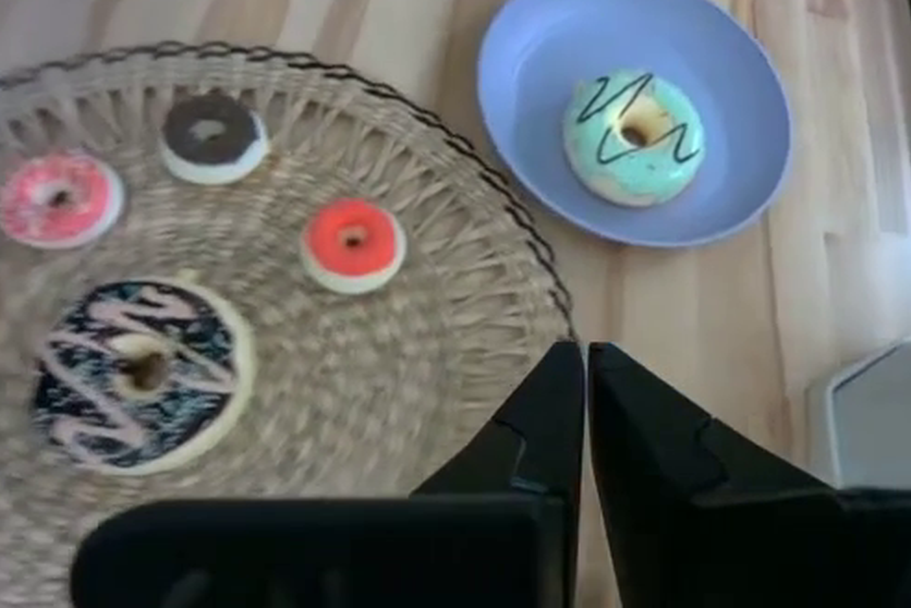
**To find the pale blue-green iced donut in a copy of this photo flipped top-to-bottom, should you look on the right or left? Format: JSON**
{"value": "right"}

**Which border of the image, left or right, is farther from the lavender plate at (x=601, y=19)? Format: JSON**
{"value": "left"}

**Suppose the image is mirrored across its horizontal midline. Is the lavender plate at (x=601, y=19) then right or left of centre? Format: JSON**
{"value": "right"}

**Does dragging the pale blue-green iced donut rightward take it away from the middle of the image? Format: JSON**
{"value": "yes"}

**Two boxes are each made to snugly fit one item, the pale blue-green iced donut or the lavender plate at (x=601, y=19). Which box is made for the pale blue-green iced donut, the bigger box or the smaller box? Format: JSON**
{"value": "the smaller box"}

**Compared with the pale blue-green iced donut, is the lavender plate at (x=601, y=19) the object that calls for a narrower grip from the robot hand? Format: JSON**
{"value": "no"}

